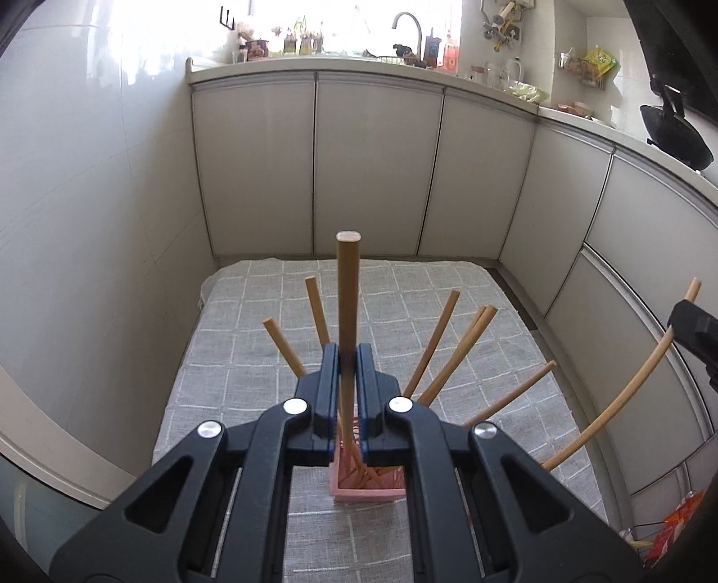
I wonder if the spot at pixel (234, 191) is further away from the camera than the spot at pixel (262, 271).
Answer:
yes
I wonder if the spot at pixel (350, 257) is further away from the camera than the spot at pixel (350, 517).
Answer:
no
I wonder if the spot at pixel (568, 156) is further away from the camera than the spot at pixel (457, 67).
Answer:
no
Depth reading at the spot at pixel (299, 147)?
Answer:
It's 0.755 metres away.
